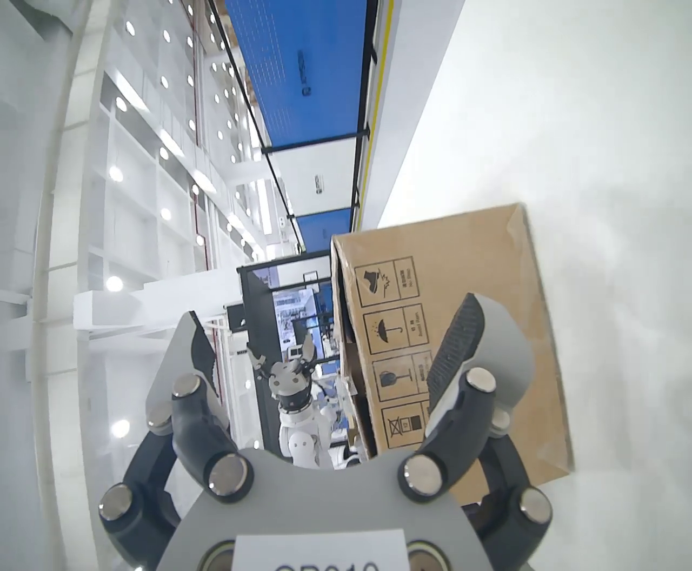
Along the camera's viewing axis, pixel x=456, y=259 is 23 centimeters out.
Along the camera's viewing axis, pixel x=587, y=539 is 21 centimeters out.
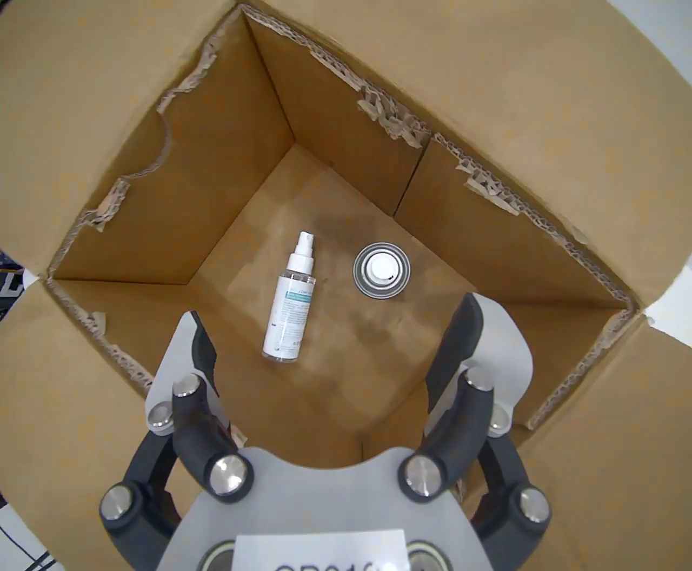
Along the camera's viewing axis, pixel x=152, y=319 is 23 centimeters out.
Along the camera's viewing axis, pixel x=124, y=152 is 17 centimeters out.
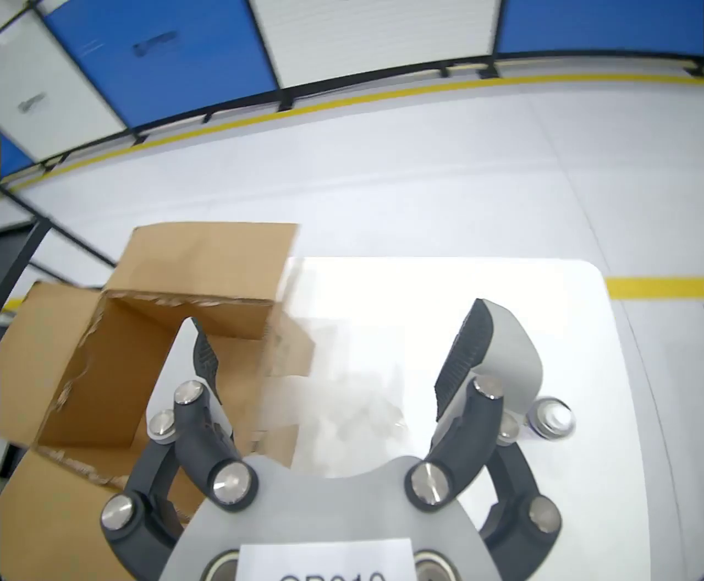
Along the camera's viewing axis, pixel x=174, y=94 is 202 centimeters out.
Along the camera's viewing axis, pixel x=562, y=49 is 150 centimeters out.
